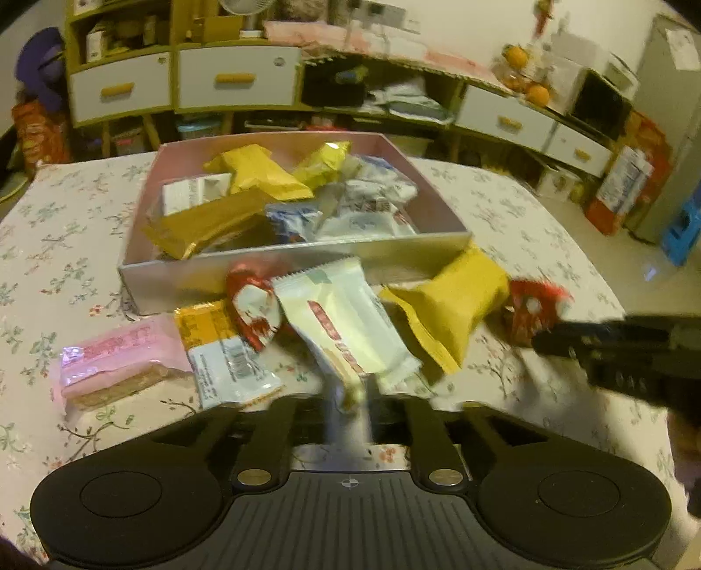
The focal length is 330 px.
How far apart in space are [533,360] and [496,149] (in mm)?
1387

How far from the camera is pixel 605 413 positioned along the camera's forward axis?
0.677ft

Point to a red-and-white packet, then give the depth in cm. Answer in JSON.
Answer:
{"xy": [254, 307], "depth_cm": 18.1}

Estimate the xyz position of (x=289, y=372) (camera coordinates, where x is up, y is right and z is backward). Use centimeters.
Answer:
(-4.2, -3.8, -19.3)

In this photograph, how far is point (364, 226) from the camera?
23.8 cm

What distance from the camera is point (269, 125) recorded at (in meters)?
0.929

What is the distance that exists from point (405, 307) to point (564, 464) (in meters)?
0.155

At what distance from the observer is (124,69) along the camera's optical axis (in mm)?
610

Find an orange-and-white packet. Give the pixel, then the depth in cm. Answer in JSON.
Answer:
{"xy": [224, 351], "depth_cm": 17.9}

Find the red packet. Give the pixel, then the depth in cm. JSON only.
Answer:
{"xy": [535, 311], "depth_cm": 21.3}

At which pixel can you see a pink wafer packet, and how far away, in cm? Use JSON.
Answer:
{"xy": [123, 360], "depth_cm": 14.7}

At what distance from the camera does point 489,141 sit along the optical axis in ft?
3.970

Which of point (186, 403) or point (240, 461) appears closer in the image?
point (240, 461)

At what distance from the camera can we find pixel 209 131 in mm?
909

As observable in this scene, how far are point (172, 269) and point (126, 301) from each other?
6.8 cm

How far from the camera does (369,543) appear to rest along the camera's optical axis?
0.043 metres

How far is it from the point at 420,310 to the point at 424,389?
5.0cm

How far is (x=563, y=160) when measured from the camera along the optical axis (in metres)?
1.146

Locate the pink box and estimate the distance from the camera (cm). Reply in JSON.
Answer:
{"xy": [307, 263], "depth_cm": 20.8}

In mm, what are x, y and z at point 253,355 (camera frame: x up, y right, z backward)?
(-30, -57, -183)

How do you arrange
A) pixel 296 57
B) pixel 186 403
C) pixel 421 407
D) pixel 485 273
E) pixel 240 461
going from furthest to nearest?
pixel 296 57 > pixel 485 273 > pixel 186 403 > pixel 421 407 > pixel 240 461

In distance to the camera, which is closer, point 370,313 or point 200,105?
point 370,313

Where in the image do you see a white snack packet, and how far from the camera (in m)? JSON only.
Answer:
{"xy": [346, 325], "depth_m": 0.191}
